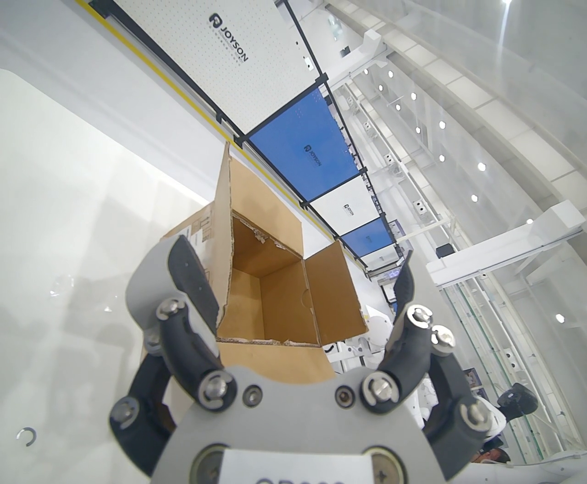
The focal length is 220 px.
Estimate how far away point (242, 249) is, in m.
0.515
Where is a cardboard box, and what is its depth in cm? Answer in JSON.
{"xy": [284, 306], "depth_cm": 56.9}
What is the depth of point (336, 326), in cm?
47.7
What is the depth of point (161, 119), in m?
1.588
